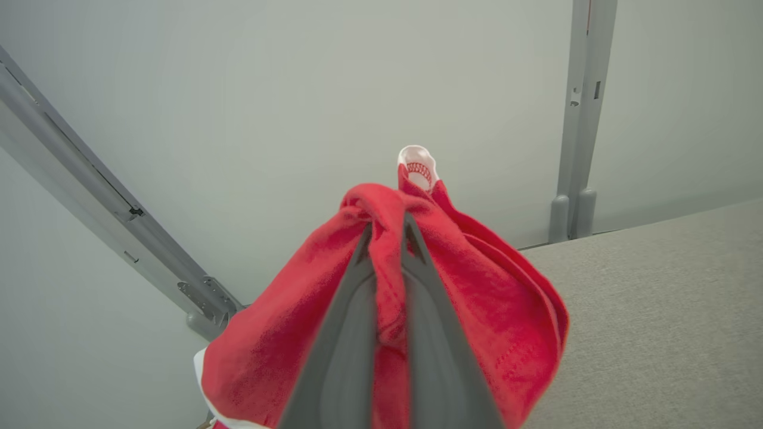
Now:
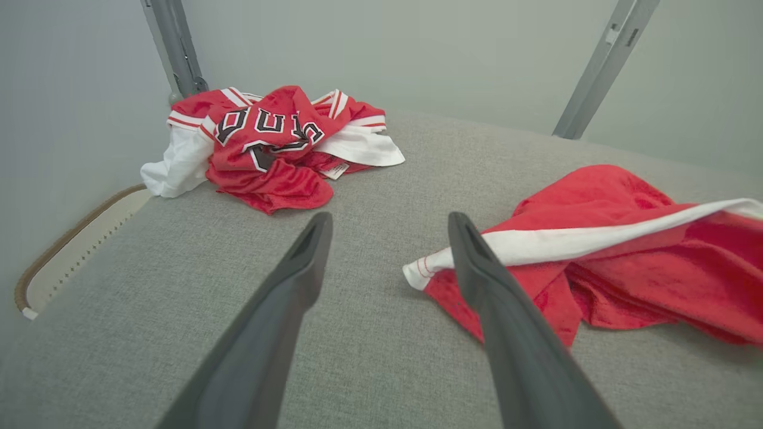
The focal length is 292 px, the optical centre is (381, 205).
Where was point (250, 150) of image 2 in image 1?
out of view
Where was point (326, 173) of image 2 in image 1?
out of view
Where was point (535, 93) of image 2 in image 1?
[522, 172]
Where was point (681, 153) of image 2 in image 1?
[699, 160]
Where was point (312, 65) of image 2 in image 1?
[299, 229]
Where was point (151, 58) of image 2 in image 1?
[154, 297]
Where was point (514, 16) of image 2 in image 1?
[470, 123]
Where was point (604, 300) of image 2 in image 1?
out of view
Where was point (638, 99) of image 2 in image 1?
[630, 136]
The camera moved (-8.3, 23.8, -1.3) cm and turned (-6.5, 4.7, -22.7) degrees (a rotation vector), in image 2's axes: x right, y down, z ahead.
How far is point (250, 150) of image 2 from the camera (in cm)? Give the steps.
Same point in image 1: out of view, so can't triangulate
Depth: about 25.2 cm
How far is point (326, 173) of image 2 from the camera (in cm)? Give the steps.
Same point in image 1: out of view, so can't triangulate
Depth: about 31.4 cm
